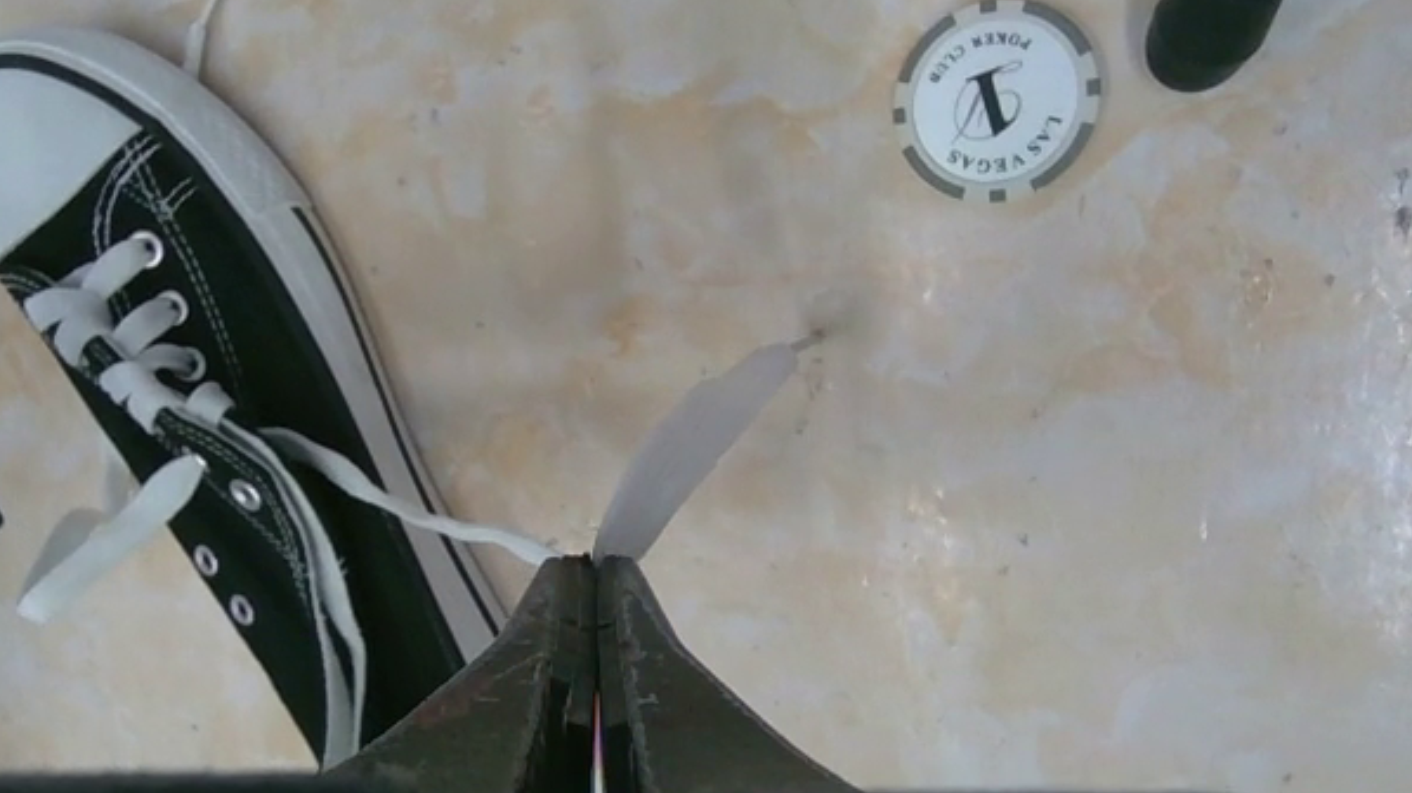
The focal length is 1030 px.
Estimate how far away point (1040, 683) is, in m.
0.230
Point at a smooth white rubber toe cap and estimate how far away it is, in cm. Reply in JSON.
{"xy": [34, 133], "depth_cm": 26.7}
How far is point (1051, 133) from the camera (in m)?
0.203
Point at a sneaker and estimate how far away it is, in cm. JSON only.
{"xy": [166, 263], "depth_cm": 26.4}
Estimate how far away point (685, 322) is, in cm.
24.7
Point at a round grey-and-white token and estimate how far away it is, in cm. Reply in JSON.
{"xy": [999, 76], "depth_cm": 20.5}
